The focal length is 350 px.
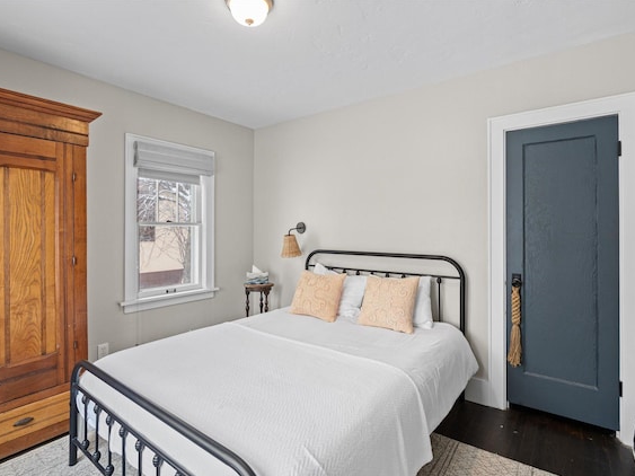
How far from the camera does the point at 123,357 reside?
2.04m

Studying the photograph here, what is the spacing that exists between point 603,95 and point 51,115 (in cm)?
356

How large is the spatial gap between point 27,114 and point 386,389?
258cm

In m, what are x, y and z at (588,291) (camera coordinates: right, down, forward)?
(1.82, 0.36, 2.37)

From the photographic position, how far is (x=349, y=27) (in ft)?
7.15

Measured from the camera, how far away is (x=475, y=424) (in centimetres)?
249

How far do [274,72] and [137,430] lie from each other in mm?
2534

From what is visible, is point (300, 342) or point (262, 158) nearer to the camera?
point (300, 342)

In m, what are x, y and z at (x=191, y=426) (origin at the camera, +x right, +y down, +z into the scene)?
(-0.47, 0.70, 1.29)

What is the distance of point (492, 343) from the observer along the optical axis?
2702 millimetres

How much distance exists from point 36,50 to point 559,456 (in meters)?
4.29

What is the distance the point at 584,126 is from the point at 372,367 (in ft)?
7.02

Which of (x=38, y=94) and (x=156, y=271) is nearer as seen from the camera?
(x=38, y=94)

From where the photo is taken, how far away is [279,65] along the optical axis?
8.74 feet

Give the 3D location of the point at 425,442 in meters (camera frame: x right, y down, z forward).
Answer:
(0.54, 1.01, 1.73)

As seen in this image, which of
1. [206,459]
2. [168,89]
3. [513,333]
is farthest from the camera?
[168,89]

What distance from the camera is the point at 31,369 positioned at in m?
2.12

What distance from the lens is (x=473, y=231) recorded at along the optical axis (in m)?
2.80

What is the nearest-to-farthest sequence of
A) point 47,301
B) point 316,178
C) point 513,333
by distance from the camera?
1. point 47,301
2. point 513,333
3. point 316,178

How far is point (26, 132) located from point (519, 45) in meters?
3.21

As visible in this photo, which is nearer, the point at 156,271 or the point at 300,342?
the point at 300,342

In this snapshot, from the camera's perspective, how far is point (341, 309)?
3.06 m

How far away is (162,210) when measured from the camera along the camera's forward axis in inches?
136
